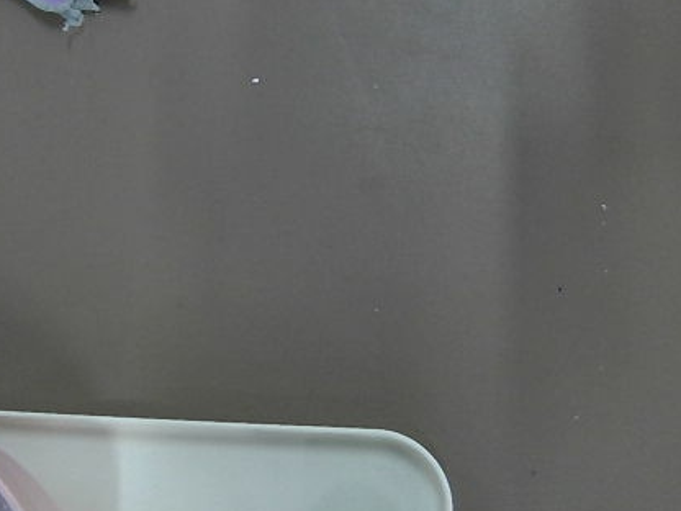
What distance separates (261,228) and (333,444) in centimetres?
11.3

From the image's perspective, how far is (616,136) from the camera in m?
0.374

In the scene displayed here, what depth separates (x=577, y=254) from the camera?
368 mm

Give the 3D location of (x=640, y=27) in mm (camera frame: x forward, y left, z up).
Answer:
(381, -142, 108)

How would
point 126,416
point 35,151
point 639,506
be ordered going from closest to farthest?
point 639,506 → point 126,416 → point 35,151

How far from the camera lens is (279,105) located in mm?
390

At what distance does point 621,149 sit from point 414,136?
9.6 cm

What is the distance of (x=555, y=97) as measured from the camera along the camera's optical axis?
0.379m

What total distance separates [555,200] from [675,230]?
0.054 metres

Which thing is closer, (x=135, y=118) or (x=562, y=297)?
(x=562, y=297)

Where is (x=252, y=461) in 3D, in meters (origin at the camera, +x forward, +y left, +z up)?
(0.363, 0.043, -0.100)

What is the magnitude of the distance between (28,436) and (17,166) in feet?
0.473

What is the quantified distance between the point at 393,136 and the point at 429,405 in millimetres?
133

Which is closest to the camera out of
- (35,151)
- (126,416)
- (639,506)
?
(639,506)

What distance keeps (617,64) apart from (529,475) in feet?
0.652

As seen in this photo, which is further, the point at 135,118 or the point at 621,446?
the point at 135,118

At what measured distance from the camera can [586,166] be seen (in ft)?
1.226

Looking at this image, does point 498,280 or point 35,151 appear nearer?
point 498,280

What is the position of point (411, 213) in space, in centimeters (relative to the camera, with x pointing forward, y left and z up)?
(37.7, -3.4, 2.0)

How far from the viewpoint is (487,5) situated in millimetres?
389

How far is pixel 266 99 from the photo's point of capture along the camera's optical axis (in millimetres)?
391

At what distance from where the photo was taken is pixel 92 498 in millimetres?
366

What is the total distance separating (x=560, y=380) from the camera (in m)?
0.360
